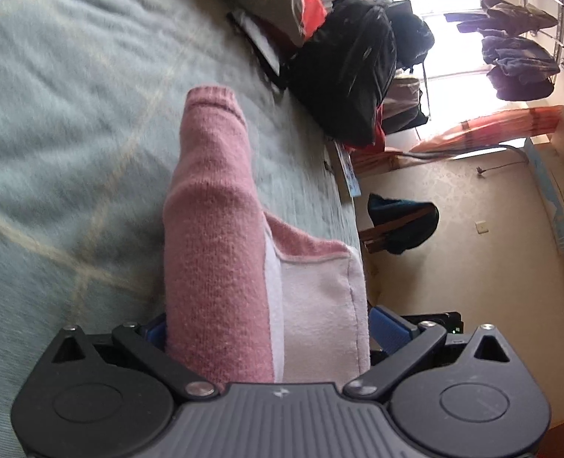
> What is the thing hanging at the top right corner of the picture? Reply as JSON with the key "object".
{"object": "clothes hung up to dry"}
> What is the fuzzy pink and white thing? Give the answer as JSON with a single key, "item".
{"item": "folded fabric item, possibly a garment or towel"}
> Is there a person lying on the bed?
No, nobody is.
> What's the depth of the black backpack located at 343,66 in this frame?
53.8 centimeters.
